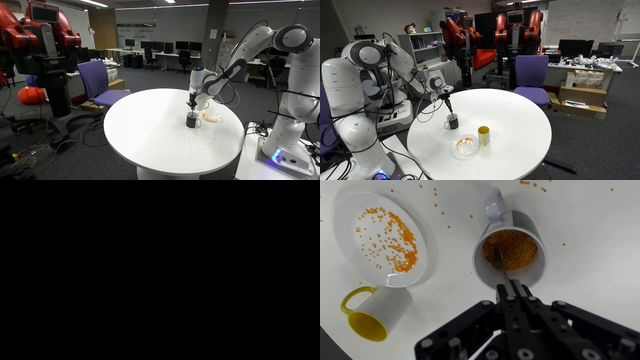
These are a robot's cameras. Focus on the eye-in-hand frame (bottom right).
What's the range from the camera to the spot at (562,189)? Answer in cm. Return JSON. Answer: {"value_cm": 25.2}
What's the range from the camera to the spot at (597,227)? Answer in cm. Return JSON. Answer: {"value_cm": 27.0}
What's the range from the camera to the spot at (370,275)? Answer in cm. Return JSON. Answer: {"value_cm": 39.2}
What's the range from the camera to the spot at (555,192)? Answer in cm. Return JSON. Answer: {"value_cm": 25.5}
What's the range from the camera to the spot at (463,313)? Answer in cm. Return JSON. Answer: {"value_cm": 11.0}
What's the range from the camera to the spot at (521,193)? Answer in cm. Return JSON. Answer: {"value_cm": 26.3}
